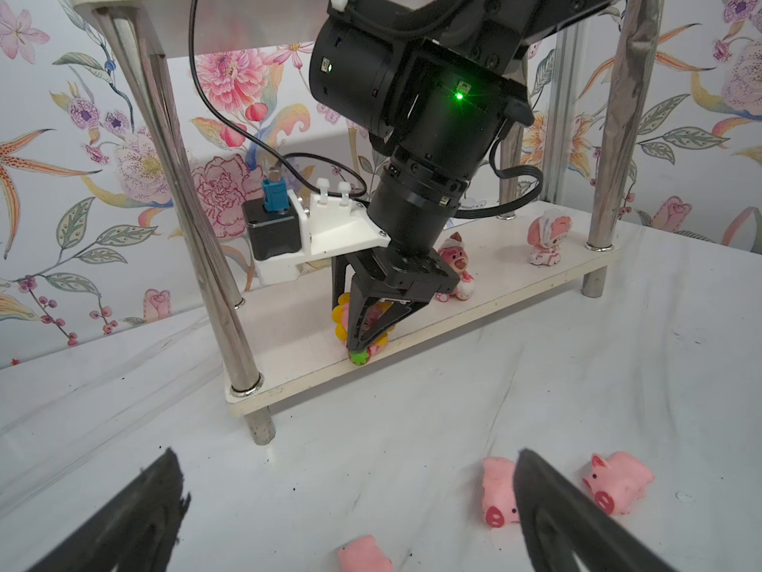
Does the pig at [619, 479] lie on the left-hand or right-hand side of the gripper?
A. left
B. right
B. right
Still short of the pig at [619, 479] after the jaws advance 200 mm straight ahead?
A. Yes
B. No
B. No
